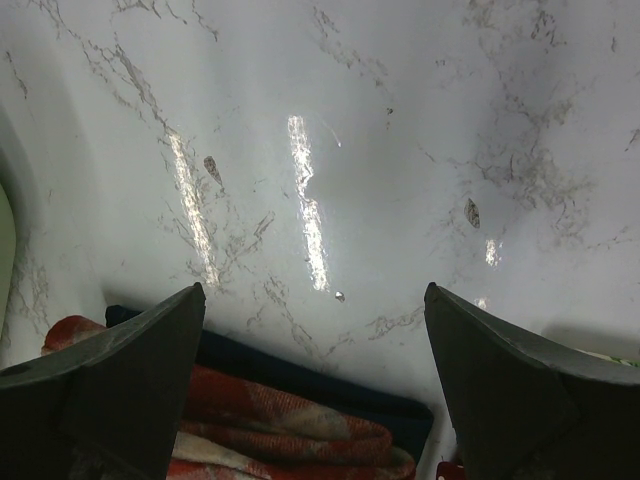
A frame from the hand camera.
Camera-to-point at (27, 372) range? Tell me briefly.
The depth of the point at (27, 372) is 7.3 centimeters.
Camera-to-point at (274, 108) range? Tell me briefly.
The depth of the point at (274, 108) is 17.8 centimeters.
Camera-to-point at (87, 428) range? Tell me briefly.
The depth of the point at (87, 428) is 7.5 centimeters.
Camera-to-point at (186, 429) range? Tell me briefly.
The depth of the point at (186, 429) is 20.9 centimeters.
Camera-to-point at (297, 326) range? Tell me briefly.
The depth of the point at (297, 326) is 22.9 centimeters.
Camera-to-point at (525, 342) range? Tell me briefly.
The depth of the point at (525, 342) is 8.9 centimeters.
